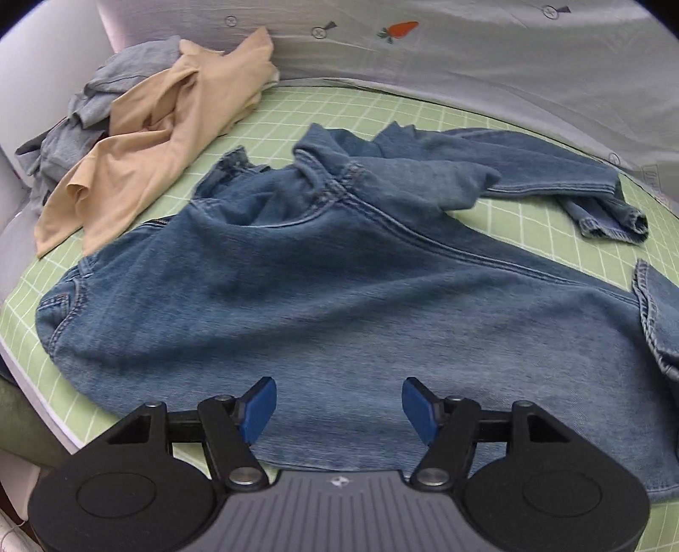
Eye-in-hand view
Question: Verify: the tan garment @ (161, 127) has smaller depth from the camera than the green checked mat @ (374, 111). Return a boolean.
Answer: true

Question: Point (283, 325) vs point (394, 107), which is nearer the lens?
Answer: point (283, 325)

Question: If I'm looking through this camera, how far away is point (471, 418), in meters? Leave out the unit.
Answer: 0.083

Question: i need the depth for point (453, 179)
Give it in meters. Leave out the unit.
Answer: 0.239

